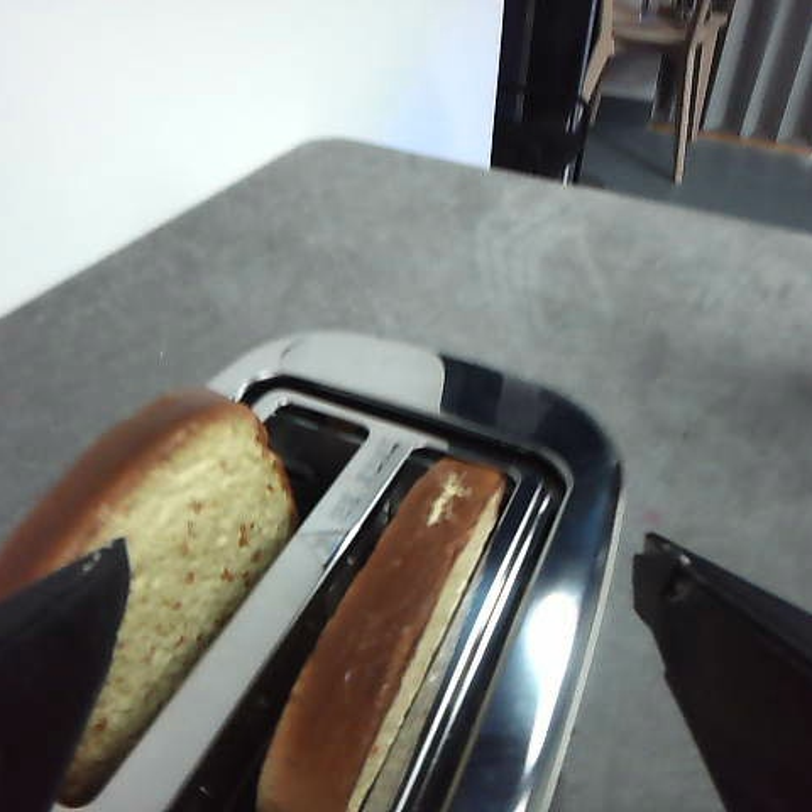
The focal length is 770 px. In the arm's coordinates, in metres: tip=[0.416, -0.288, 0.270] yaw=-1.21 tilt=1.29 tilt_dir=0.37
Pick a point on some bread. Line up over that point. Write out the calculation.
Bread: pixel (362, 675)
Going straight down, the gripper lands at: (391, 683)
Offset right in the picture ~ -0.006 m
Offset up in the picture ~ 0.001 m
Picture right, in the arm's axes = (cos(yaw), sin(yaw)) = (cos(-1.21), sin(-1.21)) = (0.353, -0.936)
Picture up, in the arm's axes = (-sin(yaw), cos(yaw)) = (0.936, 0.353)
Move = offset right * picture right + offset up * picture up = -0.006 * (0.353, -0.936) + 0.001 * (0.936, 0.353) = (-0.001, 0.006) m
New position = tip + move = (0.416, -0.288) + (-0.001, 0.006) = (0.415, -0.282) m
Length of the move = sqrt((-0.001)**2 + 0.006**2) = 0.006 m
Lined up before moving (within 0.02 m)? 0.006 < 0.02, so yes
